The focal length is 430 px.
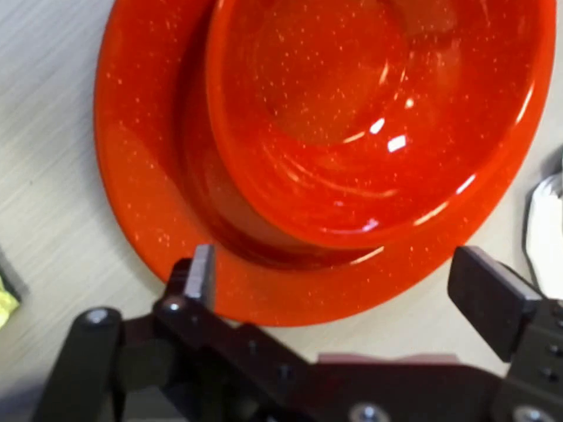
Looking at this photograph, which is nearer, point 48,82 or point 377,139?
point 48,82

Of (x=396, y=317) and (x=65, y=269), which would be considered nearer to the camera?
(x=65, y=269)

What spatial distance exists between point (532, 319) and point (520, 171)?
9.50 inches

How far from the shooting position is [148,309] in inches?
10.13

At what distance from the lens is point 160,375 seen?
0.11 metres

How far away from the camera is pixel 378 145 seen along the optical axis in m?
0.26

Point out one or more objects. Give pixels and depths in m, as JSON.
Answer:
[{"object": "bowl", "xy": [343, 118], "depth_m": 0.249}, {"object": "plate", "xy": [149, 193], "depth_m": 0.209}]

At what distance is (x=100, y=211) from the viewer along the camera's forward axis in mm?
222

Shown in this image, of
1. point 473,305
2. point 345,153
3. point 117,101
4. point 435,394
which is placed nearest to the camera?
point 435,394

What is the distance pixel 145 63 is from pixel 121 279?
124 mm

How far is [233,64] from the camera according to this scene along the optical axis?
7.94 inches

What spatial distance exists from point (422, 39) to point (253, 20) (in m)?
0.10

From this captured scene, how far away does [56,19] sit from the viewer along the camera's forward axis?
7.04 inches

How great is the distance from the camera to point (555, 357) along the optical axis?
9.4cm

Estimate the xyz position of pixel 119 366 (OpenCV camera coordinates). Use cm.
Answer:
(-3.7, 3.6, 9.6)

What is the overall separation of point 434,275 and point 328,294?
0.346ft

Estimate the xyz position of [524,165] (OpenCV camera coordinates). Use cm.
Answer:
(17.5, -3.3, 32.7)

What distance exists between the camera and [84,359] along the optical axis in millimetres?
89
